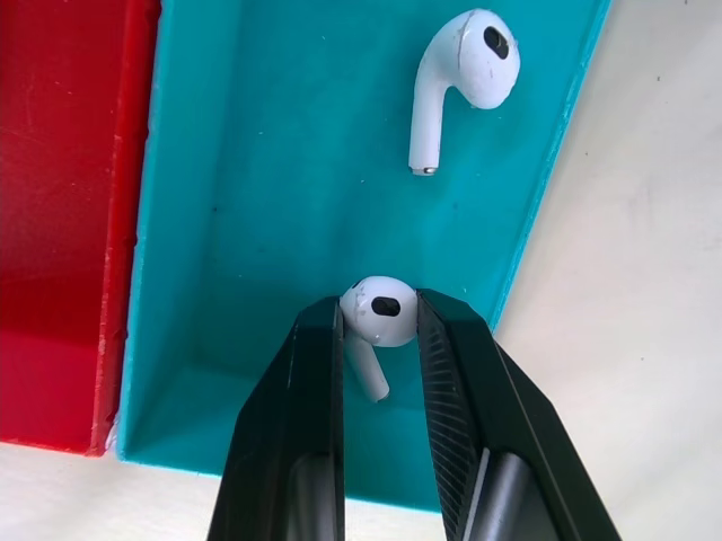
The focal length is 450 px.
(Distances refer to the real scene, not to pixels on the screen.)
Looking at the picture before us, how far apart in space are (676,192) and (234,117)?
0.120 meters

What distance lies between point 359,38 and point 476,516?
0.099 meters

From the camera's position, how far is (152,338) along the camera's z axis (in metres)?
0.091

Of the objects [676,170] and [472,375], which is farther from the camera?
[676,170]

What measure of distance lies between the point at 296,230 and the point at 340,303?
2.9cm

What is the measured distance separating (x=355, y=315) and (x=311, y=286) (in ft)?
0.088

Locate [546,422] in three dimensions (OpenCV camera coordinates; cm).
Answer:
(2.8, 2.2, 6.4)

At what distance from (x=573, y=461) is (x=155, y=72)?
3.38 inches

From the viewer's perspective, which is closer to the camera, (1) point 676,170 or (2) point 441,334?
(2) point 441,334

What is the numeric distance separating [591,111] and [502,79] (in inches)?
1.53

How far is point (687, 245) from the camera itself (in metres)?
0.128

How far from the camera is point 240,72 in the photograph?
103mm

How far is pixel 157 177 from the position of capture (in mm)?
78

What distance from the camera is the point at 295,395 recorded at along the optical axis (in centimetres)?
6.6

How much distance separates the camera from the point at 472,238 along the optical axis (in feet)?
0.383

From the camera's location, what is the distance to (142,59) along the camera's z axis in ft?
0.252

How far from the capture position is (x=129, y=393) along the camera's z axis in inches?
3.43

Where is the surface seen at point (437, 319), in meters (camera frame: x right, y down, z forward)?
(0.015, 0.009, 0.080)

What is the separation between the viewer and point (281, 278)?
0.118m

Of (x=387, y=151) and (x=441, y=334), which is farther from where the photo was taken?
(x=387, y=151)

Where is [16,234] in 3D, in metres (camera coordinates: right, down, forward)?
(-0.088, -0.010, 0.114)
